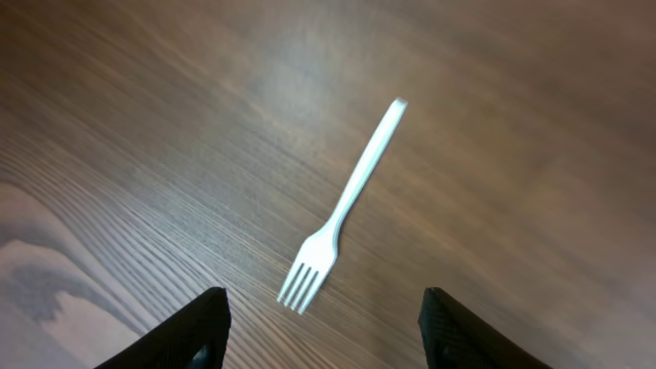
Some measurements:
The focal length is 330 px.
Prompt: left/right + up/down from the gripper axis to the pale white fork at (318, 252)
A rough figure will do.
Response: The gripper should go 1 cm left and 9 cm down.

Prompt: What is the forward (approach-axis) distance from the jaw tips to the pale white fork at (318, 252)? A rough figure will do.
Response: That'd be 13 cm.

